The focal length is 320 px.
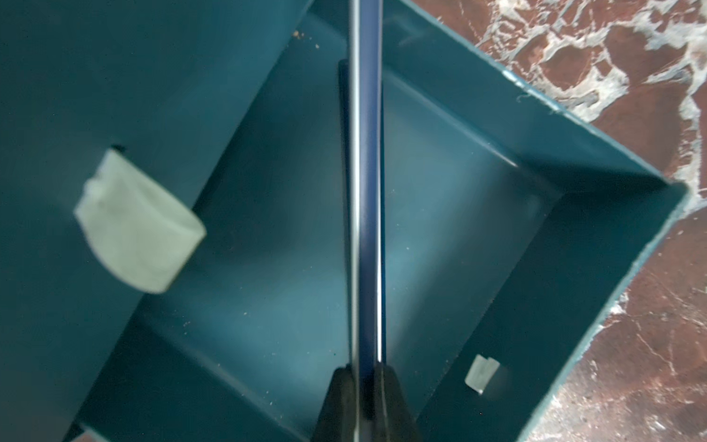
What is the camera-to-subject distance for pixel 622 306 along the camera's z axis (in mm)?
164

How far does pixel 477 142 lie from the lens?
0.16m

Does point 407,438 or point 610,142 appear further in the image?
point 610,142

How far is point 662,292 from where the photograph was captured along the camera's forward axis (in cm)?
16.2

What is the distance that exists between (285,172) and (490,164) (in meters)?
0.11

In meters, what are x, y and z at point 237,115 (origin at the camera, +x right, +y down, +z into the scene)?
(-0.033, -0.029, 0.091)

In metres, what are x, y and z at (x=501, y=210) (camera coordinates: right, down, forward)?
(0.078, -0.006, 0.164)

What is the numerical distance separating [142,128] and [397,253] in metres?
0.13

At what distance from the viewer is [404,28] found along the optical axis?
0.12 m

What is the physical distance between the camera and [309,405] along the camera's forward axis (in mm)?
175

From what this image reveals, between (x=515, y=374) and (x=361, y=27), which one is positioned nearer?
(x=361, y=27)

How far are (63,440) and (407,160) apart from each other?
16.8 centimetres

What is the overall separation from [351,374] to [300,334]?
3.46 inches

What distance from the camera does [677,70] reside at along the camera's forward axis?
15.7 cm

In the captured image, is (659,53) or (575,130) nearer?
(575,130)

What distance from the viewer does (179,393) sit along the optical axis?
0.503 feet

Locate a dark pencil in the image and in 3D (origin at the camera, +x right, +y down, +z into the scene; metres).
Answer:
[365, 164], at (0.003, -0.012, 0.071)

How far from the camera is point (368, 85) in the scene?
0.07 meters
